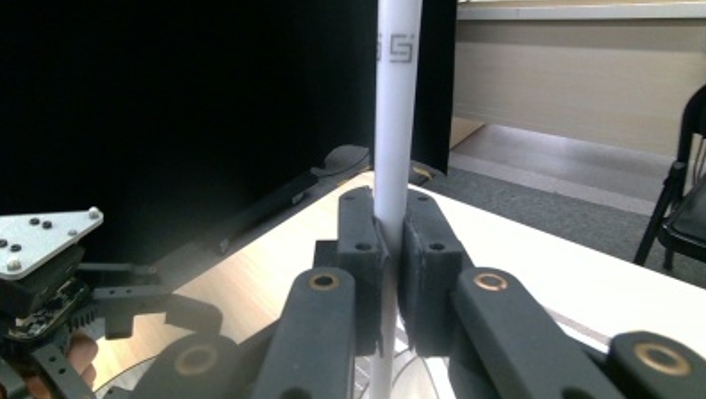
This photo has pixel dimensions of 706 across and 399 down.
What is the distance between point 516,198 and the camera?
1.622m

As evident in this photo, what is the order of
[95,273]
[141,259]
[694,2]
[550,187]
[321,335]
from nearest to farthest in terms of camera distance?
[321,335]
[95,273]
[694,2]
[141,259]
[550,187]

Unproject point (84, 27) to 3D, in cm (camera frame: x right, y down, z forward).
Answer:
(-68.7, -44.1, 97.0)

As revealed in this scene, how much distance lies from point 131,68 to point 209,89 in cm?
24.7

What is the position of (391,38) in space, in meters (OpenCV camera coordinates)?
(0.007, -0.030, 0.072)

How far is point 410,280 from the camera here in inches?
3.28

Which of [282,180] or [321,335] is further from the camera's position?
[282,180]

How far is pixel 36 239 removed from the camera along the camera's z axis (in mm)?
215

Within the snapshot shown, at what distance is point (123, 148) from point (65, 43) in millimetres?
307

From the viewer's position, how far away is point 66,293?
0.245m

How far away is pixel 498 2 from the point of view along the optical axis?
4.695ft

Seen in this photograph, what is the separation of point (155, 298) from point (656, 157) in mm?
2087

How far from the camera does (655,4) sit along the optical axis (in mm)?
1091

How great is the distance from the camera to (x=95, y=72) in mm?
1017

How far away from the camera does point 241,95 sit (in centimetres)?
136.7

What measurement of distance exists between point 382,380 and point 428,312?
3.6 centimetres

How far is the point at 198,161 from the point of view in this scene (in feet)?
4.375

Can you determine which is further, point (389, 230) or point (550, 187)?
point (550, 187)

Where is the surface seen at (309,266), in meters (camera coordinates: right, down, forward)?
(-0.057, 0.087, 0.505)

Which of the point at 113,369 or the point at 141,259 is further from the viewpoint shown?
the point at 141,259

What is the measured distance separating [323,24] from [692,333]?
1.472 meters

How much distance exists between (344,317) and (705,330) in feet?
1.447

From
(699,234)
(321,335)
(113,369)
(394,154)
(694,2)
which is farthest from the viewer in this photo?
(694,2)
